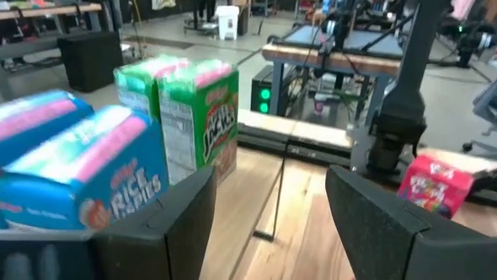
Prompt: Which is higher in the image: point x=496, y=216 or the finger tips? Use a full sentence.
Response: In the image, the finger tips appear higher than point x=496, y=216.

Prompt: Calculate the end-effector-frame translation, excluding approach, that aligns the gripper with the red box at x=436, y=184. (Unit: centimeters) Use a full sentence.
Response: You point straight at the red box at x=436, y=184 after moving 24.9 cm to the right and 14.4 cm down.

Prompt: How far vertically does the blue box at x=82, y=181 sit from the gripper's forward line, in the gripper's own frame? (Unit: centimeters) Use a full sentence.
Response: Aligning the fingers with the blue box at x=82, y=181, as seen in the wrist camera, takes a vertical move of 0.4 cm down.

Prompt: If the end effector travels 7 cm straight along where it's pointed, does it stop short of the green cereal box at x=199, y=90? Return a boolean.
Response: true

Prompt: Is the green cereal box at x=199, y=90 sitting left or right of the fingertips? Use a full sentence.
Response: From the hand's current position, the green cereal box at x=199, y=90 is to the left.

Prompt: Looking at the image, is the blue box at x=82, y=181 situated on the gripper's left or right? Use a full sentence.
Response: For alignment with the blue box at x=82, y=181, the direction of travel is left.

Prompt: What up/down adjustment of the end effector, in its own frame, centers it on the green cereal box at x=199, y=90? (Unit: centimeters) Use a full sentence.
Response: The up/down move of the end effector in its own frame that lines it up with the green cereal box at x=199, y=90 is 1.0 cm up.

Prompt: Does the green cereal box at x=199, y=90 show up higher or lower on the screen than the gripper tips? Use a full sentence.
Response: In the picture, the green cereal box at x=199, y=90 appears higher than the gripper tips.

